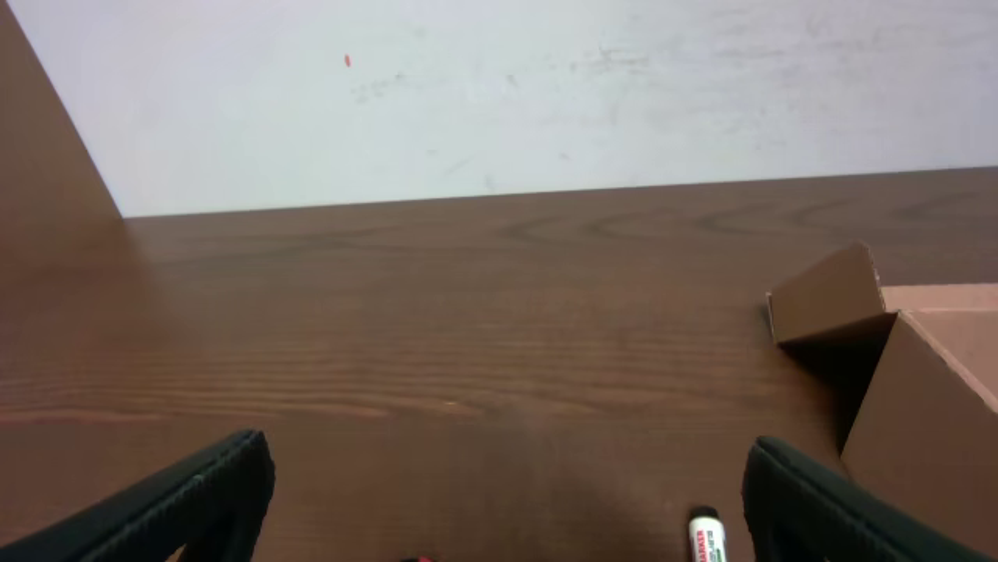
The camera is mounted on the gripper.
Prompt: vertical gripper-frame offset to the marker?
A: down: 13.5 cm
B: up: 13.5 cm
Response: A

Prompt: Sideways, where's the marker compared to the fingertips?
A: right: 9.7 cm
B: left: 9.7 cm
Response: A

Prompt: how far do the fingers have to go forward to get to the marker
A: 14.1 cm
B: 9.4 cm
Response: B

